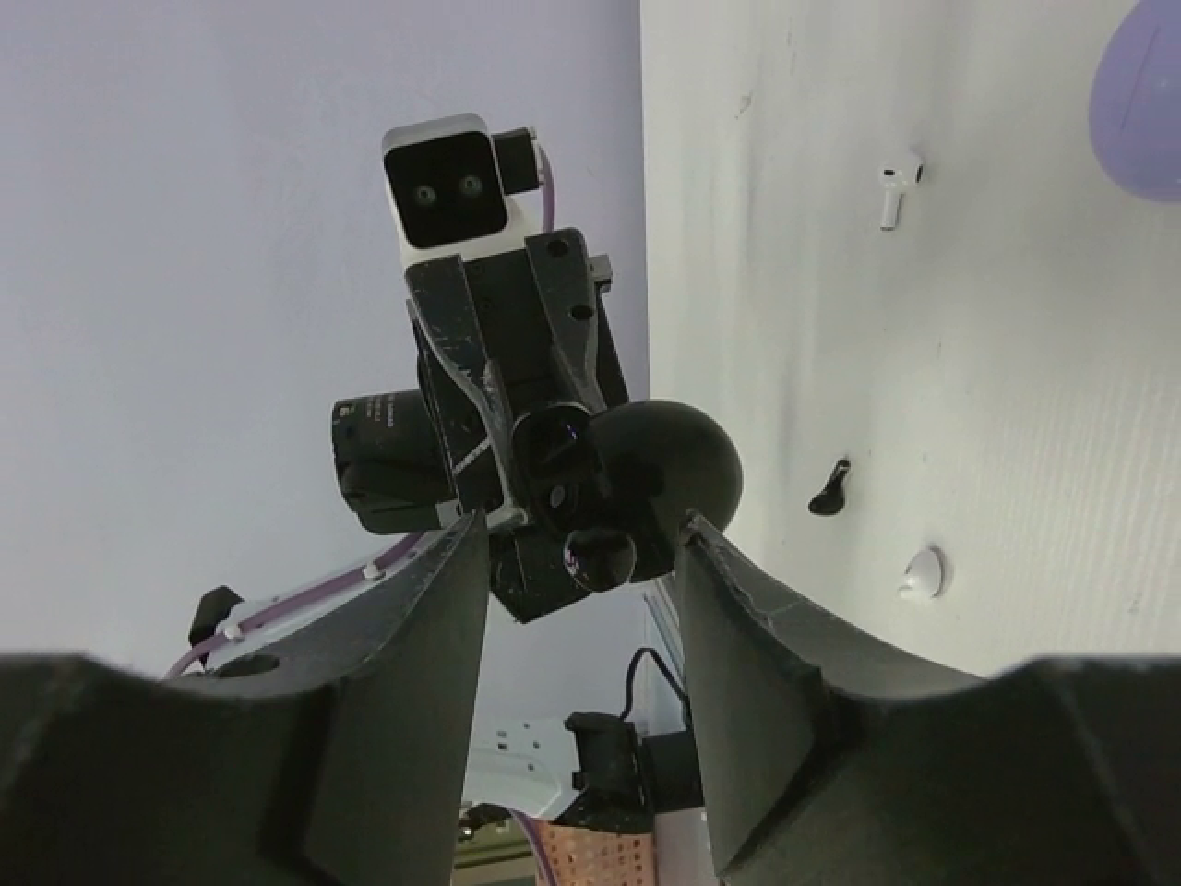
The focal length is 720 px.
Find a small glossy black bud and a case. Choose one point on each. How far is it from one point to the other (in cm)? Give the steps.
Small glossy black bud: pixel (598, 550), depth ~ 15.4 cm
Case: pixel (650, 464), depth ~ 14.9 cm
Gap in the image plane ~ 2.1 cm
Depth gap = 15.4 - 14.9 = 0.5 cm
Total distance = sqrt(gap in the image plane**2 + depth gap**2) = sqrt(2.1**2 + 0.5**2) = 2.2 cm
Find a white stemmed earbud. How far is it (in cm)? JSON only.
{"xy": [897, 185], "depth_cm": 27.7}
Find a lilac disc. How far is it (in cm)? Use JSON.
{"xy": [1145, 91], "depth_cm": 15.8}
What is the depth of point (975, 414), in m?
0.26
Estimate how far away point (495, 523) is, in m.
0.22
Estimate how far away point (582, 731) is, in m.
0.59
